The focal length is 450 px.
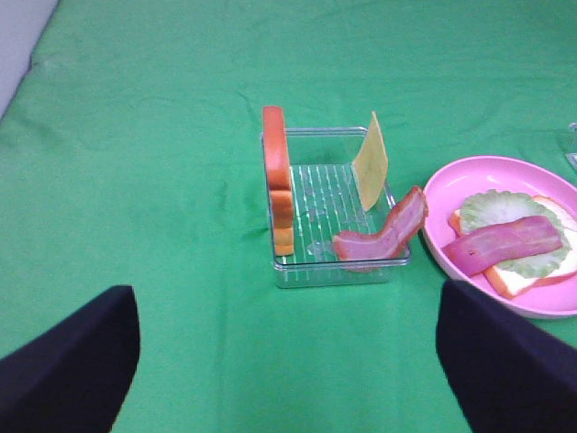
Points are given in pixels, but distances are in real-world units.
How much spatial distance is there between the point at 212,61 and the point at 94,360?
2.152 feet

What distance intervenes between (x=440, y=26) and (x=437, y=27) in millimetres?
12

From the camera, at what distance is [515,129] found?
2.104 feet

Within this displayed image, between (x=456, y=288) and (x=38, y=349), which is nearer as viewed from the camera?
(x=38, y=349)

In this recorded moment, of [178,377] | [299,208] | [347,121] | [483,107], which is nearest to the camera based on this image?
[178,377]

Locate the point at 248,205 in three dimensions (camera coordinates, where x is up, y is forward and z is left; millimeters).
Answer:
(12, 516, 46)

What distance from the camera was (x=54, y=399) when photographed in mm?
81

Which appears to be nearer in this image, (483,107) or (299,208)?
(299,208)

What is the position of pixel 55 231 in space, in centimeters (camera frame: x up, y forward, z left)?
(-1.5, 47.4, 24.1)

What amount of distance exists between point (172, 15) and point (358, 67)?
0.33 metres

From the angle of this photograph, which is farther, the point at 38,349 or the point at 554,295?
the point at 554,295

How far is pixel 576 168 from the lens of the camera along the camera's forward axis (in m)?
0.60

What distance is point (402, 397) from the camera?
15.83 inches

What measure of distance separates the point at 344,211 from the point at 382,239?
0.205 feet

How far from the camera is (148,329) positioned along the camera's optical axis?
0.42 m

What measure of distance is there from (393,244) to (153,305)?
0.789 feet

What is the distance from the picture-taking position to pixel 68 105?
1.960 ft

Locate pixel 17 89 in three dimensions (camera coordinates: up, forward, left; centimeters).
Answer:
(17.2, 61.0, 36.6)

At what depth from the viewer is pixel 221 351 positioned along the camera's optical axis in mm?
411

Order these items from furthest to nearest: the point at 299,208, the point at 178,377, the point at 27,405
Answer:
the point at 299,208 → the point at 178,377 → the point at 27,405

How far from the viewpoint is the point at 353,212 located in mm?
522

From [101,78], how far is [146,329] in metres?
0.40

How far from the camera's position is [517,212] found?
50.7 cm
